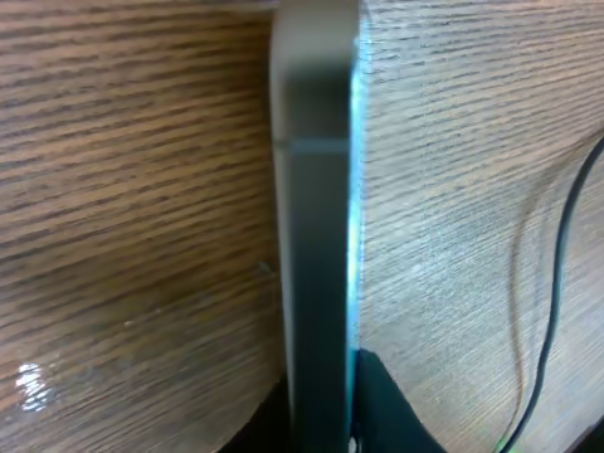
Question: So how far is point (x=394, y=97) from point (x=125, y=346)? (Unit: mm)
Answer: 93 millimetres.

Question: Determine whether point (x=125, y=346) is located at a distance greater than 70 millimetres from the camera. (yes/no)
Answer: Yes.

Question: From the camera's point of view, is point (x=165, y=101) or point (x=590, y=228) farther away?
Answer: Point (x=590, y=228).

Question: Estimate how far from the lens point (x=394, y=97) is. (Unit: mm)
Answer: 111 millimetres.

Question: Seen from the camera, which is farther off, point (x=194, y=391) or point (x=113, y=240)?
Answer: Point (x=194, y=391).

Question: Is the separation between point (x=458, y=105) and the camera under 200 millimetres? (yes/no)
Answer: Yes.

